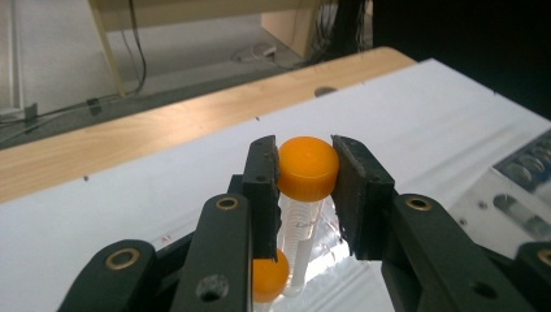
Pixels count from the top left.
- Where along the depth axis is the point at <485, 274>, counting from the camera? A rough figure will do.
- 5 centimeters.
- How far away does the point at <121, 61> sit from the point where this was shot? A rough figure will do.
- 172 centimeters.
- Give me the depth of the point at <138, 18>. A rough figure will do.
- 124 centimeters.
- Tell me the distance from the viewpoint to the point at <220, 131>. A rough figure will do.
- 34 centimeters.
